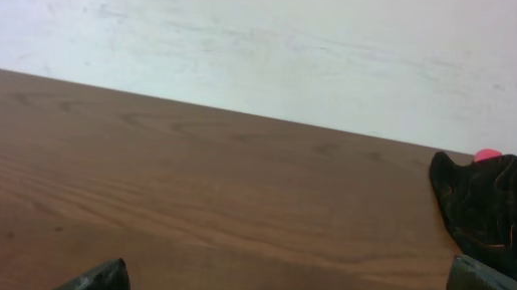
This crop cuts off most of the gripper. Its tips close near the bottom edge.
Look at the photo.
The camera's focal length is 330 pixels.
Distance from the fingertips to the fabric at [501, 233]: 40.2 centimeters.
